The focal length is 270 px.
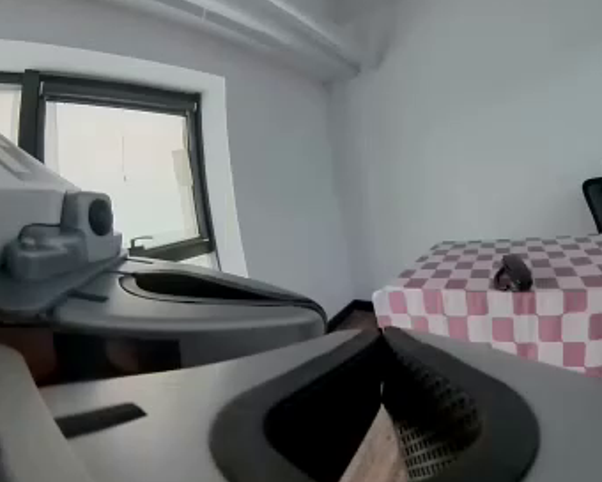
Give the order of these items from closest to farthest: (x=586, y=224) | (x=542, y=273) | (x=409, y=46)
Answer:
(x=542, y=273) < (x=586, y=224) < (x=409, y=46)

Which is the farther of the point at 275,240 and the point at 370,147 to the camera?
the point at 370,147

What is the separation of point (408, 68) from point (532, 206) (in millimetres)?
1311

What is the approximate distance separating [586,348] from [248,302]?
0.872m

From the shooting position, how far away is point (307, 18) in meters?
1.191

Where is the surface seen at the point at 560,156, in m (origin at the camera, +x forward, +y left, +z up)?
(1.055, -1.535, 0.464)

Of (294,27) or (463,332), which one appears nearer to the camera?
(463,332)

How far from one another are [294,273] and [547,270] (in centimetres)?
142.6

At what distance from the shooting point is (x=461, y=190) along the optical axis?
1.533m

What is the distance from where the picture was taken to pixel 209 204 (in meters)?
1.602

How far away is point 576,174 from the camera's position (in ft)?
3.330

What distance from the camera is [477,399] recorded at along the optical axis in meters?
0.051

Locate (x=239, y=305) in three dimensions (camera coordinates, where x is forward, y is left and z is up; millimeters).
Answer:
(114, 25, -26)

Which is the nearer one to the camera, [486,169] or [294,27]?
[294,27]

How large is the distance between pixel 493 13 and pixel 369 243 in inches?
77.38

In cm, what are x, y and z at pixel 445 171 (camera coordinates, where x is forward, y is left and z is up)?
(157.2, -96.0, 46.1)

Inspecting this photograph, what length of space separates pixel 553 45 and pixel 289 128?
185.4cm

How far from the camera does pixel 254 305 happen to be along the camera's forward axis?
11.6cm

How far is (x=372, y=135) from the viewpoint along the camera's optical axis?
6.102ft

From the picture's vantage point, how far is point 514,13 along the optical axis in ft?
3.113

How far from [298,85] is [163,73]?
945 mm

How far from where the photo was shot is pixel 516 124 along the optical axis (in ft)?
3.885

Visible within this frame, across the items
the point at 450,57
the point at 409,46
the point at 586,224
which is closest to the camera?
the point at 586,224
